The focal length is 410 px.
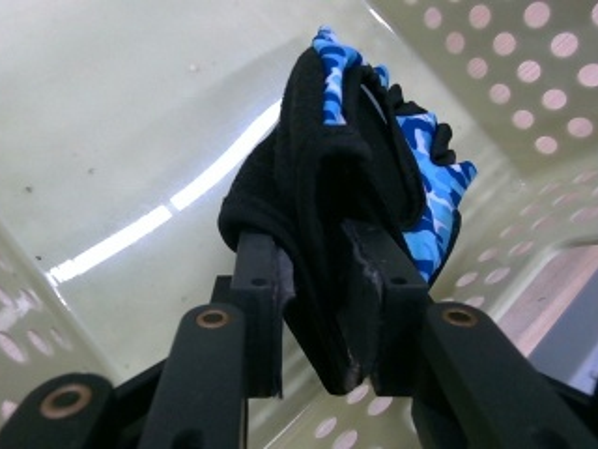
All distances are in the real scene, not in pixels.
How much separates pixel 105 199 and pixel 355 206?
104 millimetres

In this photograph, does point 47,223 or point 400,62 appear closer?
point 47,223

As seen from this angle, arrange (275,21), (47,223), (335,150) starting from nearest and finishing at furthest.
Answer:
(335,150) → (47,223) → (275,21)

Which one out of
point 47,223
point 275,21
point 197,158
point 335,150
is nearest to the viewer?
point 335,150

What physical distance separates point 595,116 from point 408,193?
11.1 centimetres

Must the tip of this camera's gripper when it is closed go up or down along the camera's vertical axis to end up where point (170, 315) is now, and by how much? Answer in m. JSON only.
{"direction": "down", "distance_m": 0.026}

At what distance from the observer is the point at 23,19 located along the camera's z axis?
0.516 feet

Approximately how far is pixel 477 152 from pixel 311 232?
14.2 centimetres

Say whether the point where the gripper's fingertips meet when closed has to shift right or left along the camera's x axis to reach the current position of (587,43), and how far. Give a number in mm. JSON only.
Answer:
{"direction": "right", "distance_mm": 101}

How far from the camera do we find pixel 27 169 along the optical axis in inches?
5.69

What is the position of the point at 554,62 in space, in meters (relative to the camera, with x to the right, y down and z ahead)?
(0.100, -0.064, 0.164)

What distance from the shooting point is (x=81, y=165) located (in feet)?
0.492

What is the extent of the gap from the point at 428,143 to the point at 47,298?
144 mm

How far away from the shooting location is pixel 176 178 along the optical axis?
6.23 inches

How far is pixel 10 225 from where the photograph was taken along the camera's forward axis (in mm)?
139

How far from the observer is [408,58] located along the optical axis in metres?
0.200

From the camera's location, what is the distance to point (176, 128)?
0.535 feet

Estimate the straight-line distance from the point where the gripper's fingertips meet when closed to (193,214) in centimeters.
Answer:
6.3

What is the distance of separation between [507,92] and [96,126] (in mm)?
176

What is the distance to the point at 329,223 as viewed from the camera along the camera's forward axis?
3.55 inches

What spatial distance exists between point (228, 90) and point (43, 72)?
0.073m

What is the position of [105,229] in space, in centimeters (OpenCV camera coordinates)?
(-7.2, 0.2, 14.7)

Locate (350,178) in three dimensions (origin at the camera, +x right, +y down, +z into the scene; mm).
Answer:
(11, -10, 90)

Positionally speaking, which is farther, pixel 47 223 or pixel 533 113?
pixel 533 113

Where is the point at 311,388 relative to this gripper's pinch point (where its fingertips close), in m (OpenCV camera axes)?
(0.001, 0.054, 0.038)

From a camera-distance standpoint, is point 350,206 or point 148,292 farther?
point 148,292

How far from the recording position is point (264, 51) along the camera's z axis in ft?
0.596
